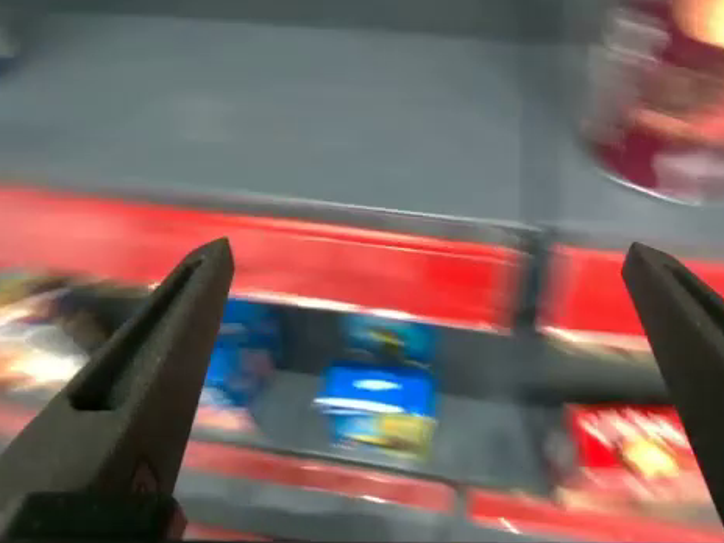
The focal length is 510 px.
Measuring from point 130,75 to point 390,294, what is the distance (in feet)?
0.60

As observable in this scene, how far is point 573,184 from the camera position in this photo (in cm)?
20.5

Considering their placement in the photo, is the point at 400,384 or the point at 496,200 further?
the point at 400,384

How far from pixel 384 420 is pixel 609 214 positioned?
29.4 cm

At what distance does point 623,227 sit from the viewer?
0.626 feet

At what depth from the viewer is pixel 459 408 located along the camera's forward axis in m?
0.51

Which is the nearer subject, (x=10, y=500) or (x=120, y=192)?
(x=10, y=500)

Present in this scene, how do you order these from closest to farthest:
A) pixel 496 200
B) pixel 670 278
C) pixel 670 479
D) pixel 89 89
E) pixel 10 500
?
pixel 10 500 → pixel 670 278 → pixel 496 200 → pixel 89 89 → pixel 670 479

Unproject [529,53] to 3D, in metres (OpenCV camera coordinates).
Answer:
(0.086, -0.112, 0.255)

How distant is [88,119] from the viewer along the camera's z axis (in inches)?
10.11

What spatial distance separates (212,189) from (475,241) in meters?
0.11

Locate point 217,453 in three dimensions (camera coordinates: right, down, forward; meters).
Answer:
(-0.148, 0.188, 0.534)

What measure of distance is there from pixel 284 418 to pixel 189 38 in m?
0.36

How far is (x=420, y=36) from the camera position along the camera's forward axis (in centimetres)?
27.1

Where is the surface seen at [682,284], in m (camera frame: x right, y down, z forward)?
(0.066, 0.003, 0.100)

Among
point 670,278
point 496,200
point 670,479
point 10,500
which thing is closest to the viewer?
point 10,500

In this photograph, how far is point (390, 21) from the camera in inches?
11.09

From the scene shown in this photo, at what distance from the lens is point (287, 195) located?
0.22 m

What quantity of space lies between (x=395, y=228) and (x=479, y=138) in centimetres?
6.0

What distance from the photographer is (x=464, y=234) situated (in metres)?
0.20

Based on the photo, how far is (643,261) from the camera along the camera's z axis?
10.9cm

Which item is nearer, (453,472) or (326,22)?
(326,22)

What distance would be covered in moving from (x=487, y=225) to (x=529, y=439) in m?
0.36
